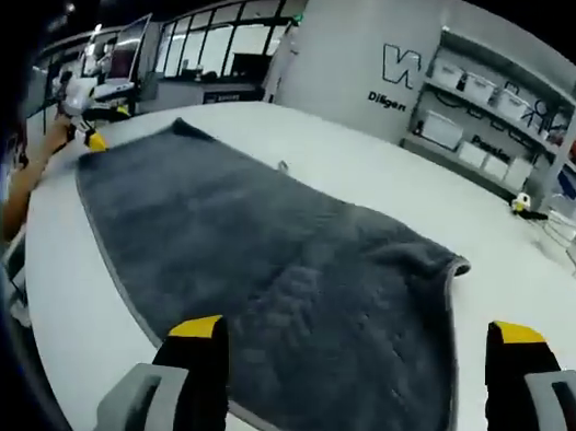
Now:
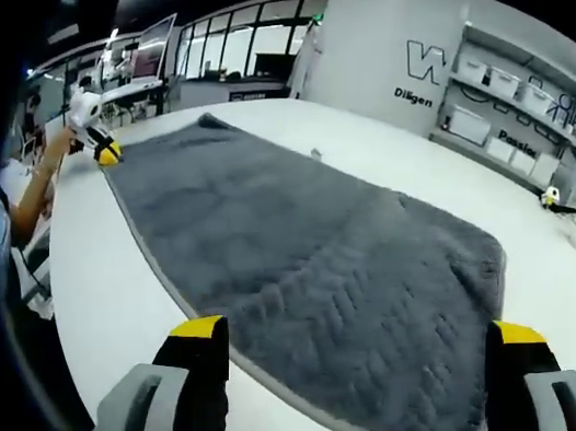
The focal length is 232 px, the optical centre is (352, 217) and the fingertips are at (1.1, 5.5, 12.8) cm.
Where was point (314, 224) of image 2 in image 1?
[278, 243]
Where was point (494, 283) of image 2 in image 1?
[447, 300]
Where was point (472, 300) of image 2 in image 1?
[427, 318]
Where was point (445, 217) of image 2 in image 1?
[406, 234]
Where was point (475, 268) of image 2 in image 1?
[430, 285]
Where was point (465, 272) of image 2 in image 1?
[421, 290]
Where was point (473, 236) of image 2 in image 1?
[430, 249]
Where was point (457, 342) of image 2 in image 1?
[415, 360]
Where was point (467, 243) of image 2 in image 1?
[424, 260]
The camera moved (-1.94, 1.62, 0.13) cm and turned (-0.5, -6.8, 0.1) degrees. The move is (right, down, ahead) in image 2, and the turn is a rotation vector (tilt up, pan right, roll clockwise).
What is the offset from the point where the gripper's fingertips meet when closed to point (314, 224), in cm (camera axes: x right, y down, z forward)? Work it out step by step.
Match in image 1: (278, 243)
Lens distortion: too large to triangulate
Depth ≈ 25.9 cm
Right of the camera = (x − centre x) × depth / focal length = (314 − 352) × 25.9 / 232 = -4.2 cm
Down from the camera = (y − centre y) × depth / focal length = (224 − 217) × 25.9 / 232 = 0.8 cm
Offset = (right, down, depth) − fingertips = (-4.2, 0.8, 25.9) − (1.1, 5.5, 12.8) = (-5.3, -4.7, 13.1) cm
If I closed now, would that point be between the fingertips? no
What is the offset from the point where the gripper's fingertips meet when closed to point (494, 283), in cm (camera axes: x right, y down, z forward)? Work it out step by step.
Match in image 1: (447, 300)
Lens distortion: too large to triangulate
Depth ≈ 22.8 cm
Right of the camera ≈ 16.7 cm
Down from the camera ≈ 7.8 cm
Offset = (right, down, depth) − fingertips = (16.7, 7.8, 22.8) − (1.1, 5.5, 12.8) = (15.6, 2.3, 10.0) cm
If I closed now, would that point be between the fingertips? no
